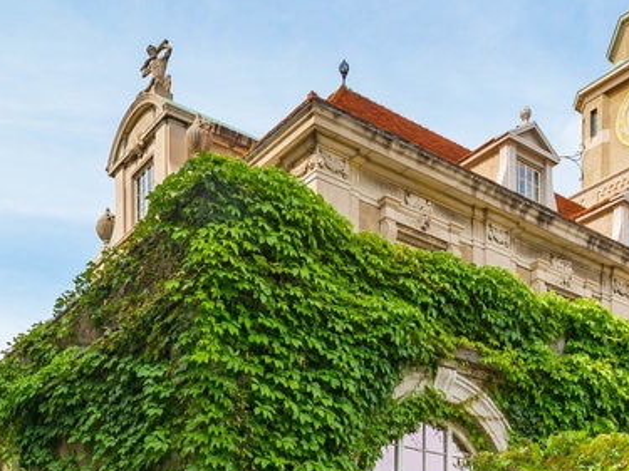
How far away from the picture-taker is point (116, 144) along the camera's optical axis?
68.4ft

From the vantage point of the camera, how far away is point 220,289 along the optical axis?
37.2ft

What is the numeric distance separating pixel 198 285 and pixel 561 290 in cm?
1244

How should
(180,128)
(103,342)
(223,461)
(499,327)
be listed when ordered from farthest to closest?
(180,128), (499,327), (103,342), (223,461)

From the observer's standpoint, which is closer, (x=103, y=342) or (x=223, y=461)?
(x=223, y=461)

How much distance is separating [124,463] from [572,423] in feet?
27.1

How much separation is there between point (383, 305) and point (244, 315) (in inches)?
101

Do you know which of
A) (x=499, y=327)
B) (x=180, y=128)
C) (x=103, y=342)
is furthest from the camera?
(x=180, y=128)

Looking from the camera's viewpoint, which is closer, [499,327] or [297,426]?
[297,426]

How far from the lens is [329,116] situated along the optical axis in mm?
16790

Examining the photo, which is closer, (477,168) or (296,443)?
(296,443)

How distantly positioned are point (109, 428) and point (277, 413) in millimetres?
2456

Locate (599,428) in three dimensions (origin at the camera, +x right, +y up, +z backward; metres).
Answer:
(4.97, -3.41, -16.23)

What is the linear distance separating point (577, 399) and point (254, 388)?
24.1 ft

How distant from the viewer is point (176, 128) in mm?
18915

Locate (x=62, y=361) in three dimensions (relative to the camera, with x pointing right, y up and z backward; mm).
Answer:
(-3837, -1918, -13492)

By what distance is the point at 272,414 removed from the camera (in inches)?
442

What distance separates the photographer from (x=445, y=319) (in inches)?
566

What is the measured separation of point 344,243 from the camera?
13058 mm

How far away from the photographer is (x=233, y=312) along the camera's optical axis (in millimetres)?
11466

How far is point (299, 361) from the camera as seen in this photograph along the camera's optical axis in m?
11.9

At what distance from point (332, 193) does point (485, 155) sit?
6177mm

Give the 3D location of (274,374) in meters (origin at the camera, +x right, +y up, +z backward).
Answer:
(-0.53, -1.78, -11.48)
